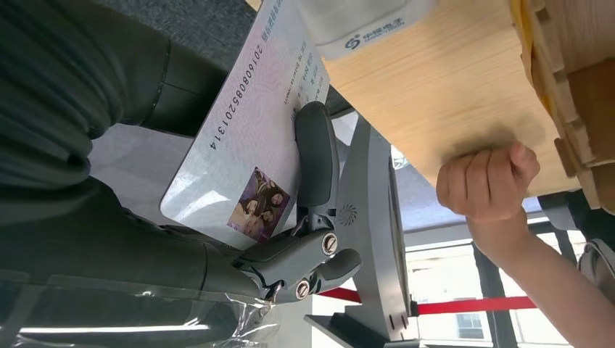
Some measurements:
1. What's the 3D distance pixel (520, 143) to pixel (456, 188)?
~7.7 cm.
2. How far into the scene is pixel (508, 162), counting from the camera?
~32.6 cm.
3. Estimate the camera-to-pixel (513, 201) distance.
~33.1 cm.
